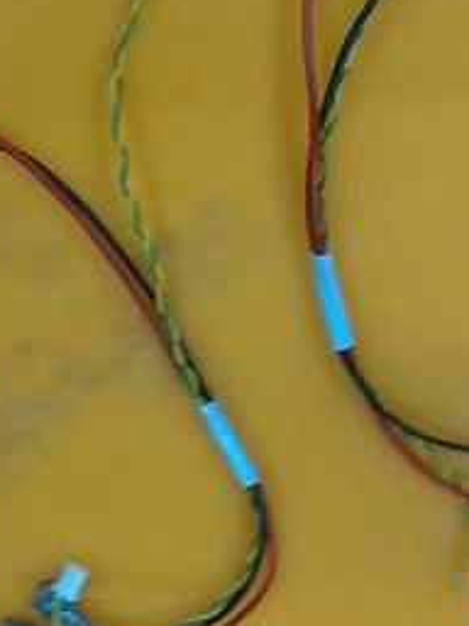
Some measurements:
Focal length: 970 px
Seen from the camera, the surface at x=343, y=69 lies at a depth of 0.200m.
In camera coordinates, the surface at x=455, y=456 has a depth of 0.245m.
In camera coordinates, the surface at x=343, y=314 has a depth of 0.225m.
